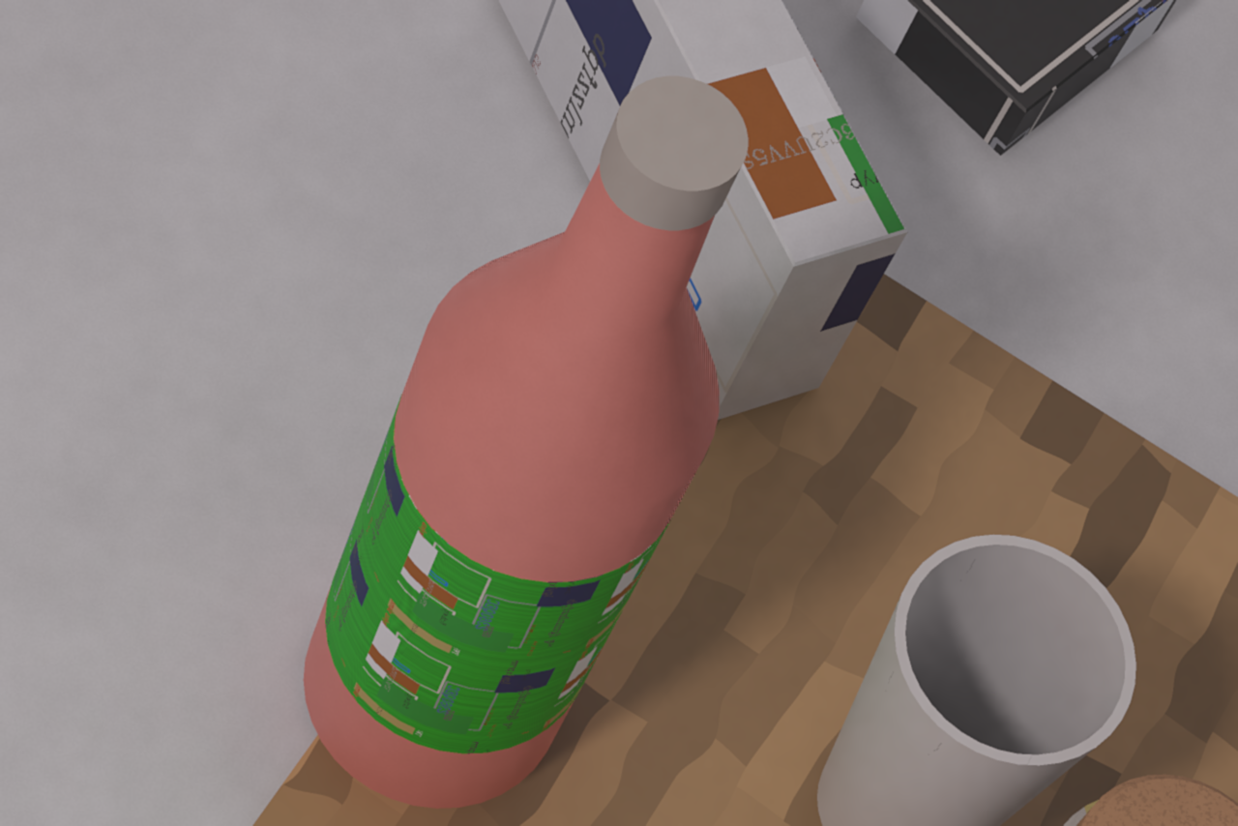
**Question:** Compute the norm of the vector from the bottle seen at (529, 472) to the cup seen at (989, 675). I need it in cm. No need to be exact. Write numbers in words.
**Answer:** Twenty-two centimetres

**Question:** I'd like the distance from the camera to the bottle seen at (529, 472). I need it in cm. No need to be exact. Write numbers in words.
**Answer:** Ninety centimetres

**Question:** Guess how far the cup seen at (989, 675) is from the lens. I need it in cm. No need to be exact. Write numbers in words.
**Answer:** One hundred seven centimetres

